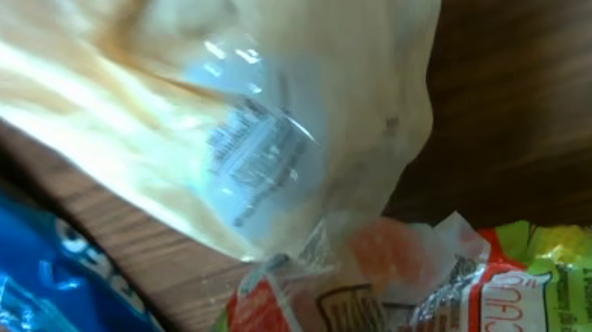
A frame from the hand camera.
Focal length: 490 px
Query: What is the Euclidean distance between the point at (216, 97) and the point at (132, 109) in centimeters?
Result: 3.1
Query: How far does the camera sit from the point at (216, 97) in centimeters?
Result: 16.5
Query: Give me the depth of the point at (381, 67). (Unit: centimeters)
Result: 15.2
Query: need distance the point at (129, 162) to the point at (476, 168)
(Unit: centimeters)
Result: 12.2
Query: Need depth of the point at (129, 162) from the camera. (Unit: centimeters)
Result: 17.7
Query: How far back from the lens is the point at (132, 109) in centimeters?
Result: 17.2
Query: Find the depth of the point at (449, 184). (Unit: centimeters)
Result: 17.3
